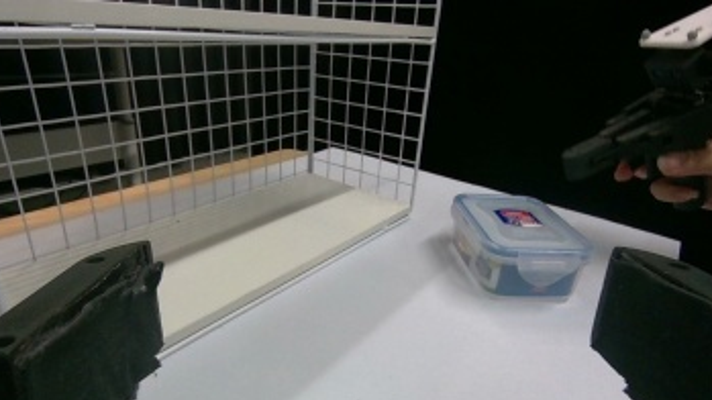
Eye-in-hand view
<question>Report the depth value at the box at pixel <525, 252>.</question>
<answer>That's 0.348 m.</answer>
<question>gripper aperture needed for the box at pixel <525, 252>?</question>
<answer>About 0.111 m, judging by the image.</answer>
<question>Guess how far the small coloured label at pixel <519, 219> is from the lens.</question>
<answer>The depth is 0.398 m.</answer>
